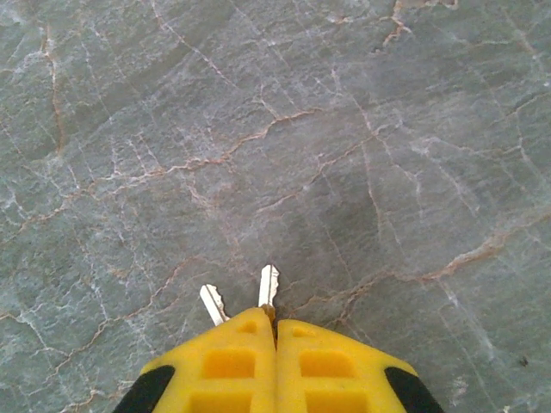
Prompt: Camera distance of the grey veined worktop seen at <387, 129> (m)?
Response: approximately 0.093 m

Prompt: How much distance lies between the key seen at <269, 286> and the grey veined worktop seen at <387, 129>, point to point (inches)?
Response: approximately 2.2 in

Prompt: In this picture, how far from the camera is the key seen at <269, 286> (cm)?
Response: approximately 9.5 cm

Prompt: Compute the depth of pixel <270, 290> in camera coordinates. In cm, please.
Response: approximately 9.5 cm

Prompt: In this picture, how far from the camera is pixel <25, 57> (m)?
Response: approximately 0.109 m

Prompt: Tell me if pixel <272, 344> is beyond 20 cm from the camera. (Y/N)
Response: N

